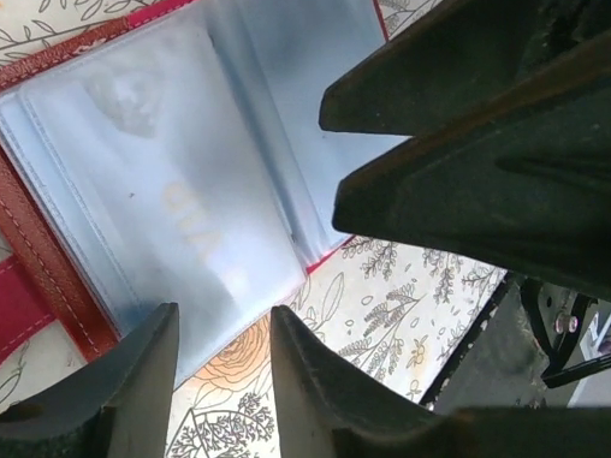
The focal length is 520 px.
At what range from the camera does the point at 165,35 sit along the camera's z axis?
5.55 inches

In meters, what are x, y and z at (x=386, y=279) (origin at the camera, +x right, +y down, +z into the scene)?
(0.034, 0.022, 0.230)

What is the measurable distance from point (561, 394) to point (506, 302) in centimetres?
10.0

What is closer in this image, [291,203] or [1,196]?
[1,196]

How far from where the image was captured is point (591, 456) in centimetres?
3.4

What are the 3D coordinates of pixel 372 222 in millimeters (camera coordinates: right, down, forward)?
(14, -1, 117)

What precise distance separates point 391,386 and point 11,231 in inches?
6.95

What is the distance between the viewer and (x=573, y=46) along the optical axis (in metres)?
0.15

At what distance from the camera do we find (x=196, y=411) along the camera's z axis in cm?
16.7

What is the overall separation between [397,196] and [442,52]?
0.193 ft

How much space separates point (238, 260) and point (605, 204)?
0.10 m

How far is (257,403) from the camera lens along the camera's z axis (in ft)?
0.61

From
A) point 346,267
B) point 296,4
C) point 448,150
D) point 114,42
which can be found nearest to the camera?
point 448,150

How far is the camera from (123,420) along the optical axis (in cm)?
6.9

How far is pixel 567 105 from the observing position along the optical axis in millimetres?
99

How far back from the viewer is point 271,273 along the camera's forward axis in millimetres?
171

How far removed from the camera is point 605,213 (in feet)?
0.38

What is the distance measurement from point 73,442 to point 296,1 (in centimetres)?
16.2

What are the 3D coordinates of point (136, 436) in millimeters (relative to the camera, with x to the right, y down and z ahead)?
(-27, 33, 78)

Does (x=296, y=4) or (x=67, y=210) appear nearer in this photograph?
(x=67, y=210)

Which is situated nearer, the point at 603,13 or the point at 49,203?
the point at 49,203

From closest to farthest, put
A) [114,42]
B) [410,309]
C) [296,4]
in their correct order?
[114,42]
[296,4]
[410,309]

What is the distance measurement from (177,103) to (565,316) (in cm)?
27.6
